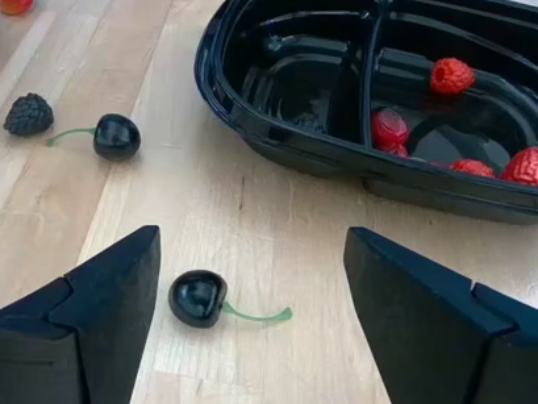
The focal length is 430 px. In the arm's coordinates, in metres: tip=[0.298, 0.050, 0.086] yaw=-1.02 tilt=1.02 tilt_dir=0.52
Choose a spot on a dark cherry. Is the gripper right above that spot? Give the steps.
Dark cherry: pixel (196, 296)
Going straight down, the gripper lands at: (231, 351)
Offset right in the picture ≈ -0.015 m
Offset up in the picture ≈ 0.017 m
Picture right, in the arm's axes = (cos(yaw), sin(yaw)) = (cos(-1.02), sin(-1.02)) = (0.523, -0.852)
Picture up, in the arm's axes = (-sin(yaw), cos(yaw)) = (0.852, 0.523)
Move = offset right × picture right + offset up × picture up = -0.015 × (0.523, -0.852) + 0.017 × (0.852, 0.523) = (0.007, 0.022) m
Target = tip + move = (0.298, 0.050) + (0.007, 0.022) = (0.305, 0.072) m
Distance to move = √(0.007² + 0.022²) = 0.023 m
Lined up (within 0.02 m)? 0.023 ≥ 0.02, so no
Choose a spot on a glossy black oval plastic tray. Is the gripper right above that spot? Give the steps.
Glossy black oval plastic tray: pixel (320, 161)
Going straight down, the gripper lands at: (231, 351)
Offset right in the picture ≈ 0.042 m
Offset up in the picture ≈ 0.075 m
Picture right, in the arm's axes = (cos(yaw), sin(yaw)) = (cos(-1.02), sin(-1.02)) = (0.523, -0.852)
Picture up, in the arm's axes = (-sin(yaw), cos(yaw)) = (0.852, 0.523)
Move = offset right × picture right + offset up × picture up = 0.042 × (0.523, -0.852) + 0.075 × (0.852, 0.523) = (0.086, 0.003) m
Target = tip + move = (0.298, 0.050) + (0.086, 0.003) = (0.384, 0.053) m
Distance to move = √(0.086² + 0.003²) = 0.086 m
Lined up (within 0.02 m)? 0.086 ≥ 0.02, so no
